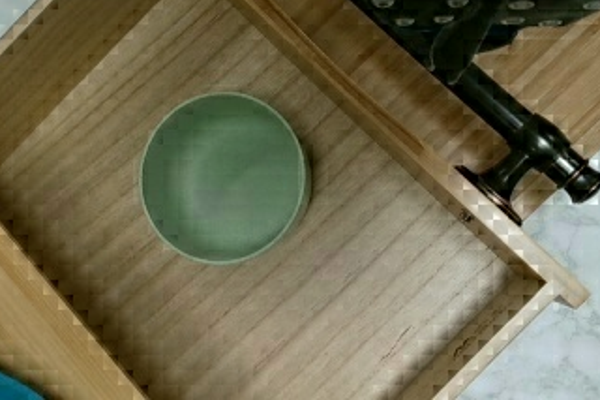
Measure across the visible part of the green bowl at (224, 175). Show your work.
Physical size ≈ 11.2 cm
Opposite edges: (164, 119), (280, 236)
Size in the image = √((280 − 164)² + (236 − 119)²) = 165 px
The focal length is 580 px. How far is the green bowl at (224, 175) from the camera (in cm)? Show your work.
Depth = focal length × physical size ÷ size in the image = 580 × 11.2 ÷ 165 = 39.4 cm
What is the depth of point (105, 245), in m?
0.430
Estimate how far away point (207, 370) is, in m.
0.409
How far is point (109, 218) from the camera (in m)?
0.432
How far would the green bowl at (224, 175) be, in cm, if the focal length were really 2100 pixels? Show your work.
Depth = focal length × physical size ÷ size in the image = 2100 × 11.2 ÷ 165 = 142.5 cm
